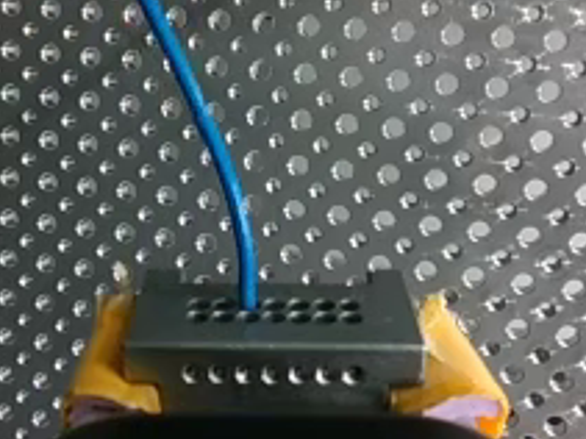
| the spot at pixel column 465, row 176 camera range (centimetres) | 35.4 |
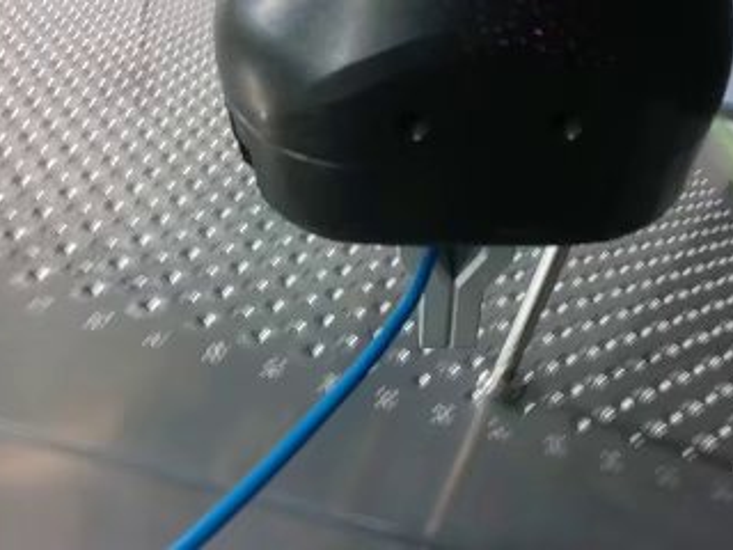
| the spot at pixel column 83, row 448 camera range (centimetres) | 19.2 |
